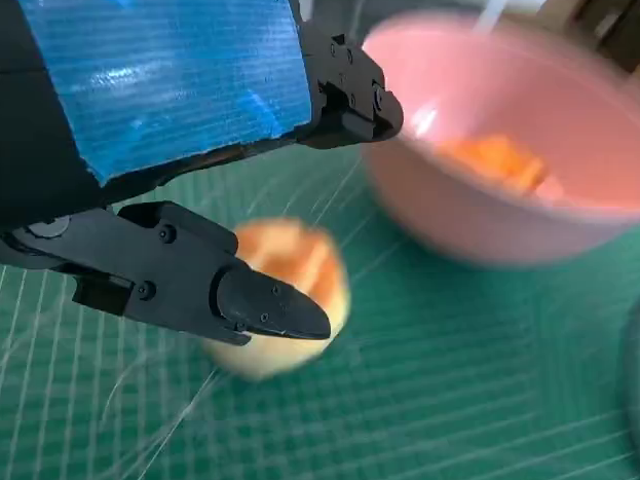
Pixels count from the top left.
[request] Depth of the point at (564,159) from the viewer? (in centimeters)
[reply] 29.5 cm.
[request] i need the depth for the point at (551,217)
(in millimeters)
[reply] 176 mm.
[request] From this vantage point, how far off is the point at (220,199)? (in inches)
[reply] 10.4 in.
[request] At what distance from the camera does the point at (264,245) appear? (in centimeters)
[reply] 18.5 cm.
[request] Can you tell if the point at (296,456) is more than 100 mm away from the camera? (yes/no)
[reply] Yes.
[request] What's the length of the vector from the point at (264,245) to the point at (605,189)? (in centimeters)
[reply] 22.9 cm.
